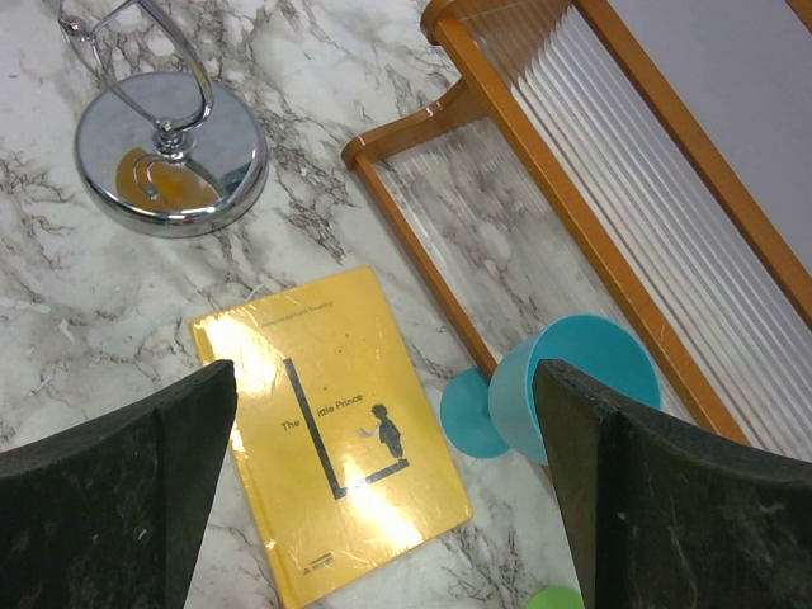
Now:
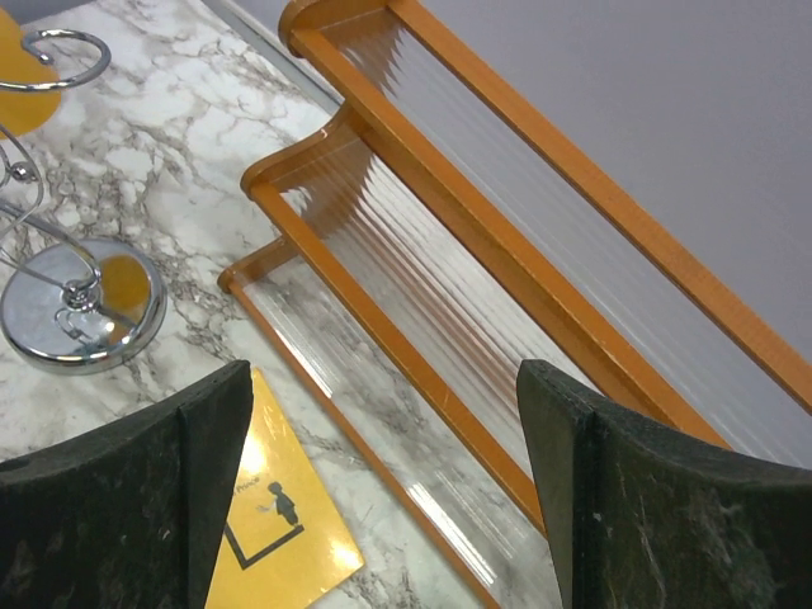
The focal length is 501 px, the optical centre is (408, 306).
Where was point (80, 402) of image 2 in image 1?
[159, 270]
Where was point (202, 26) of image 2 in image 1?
out of view
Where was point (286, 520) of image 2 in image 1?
[389, 451]
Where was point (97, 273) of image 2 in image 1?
[205, 110]
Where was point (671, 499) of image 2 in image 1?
on the gripper
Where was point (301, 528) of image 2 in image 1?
[405, 463]
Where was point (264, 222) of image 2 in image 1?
[389, 95]
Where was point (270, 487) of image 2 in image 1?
[374, 410]
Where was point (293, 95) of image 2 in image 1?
out of view
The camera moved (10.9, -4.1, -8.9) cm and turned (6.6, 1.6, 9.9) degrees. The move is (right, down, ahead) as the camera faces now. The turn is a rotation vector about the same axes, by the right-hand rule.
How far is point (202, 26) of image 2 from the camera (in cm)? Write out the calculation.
In image 1: out of view, so can't triangulate
Depth ≈ 71.6 cm
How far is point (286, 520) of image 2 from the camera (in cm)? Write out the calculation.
In image 1: (389, 451)
Lens distortion: small
With the camera's turn undone = (389, 451) rotated by (-6.6, -1.6, -9.9) degrees = (405, 518)
Disparity in x = 405 − 286 = 119 px
Pixels from centre = 405 − 408 = -3 px
Depth = (focal length × move right − pixels from centre × move ahead) / disparity = (501 × 10.9 − (-3) × (-8.9)) / 119 = (5460.9 − 26.7) / 119 = 5434.2 / 119 = 45.7 cm
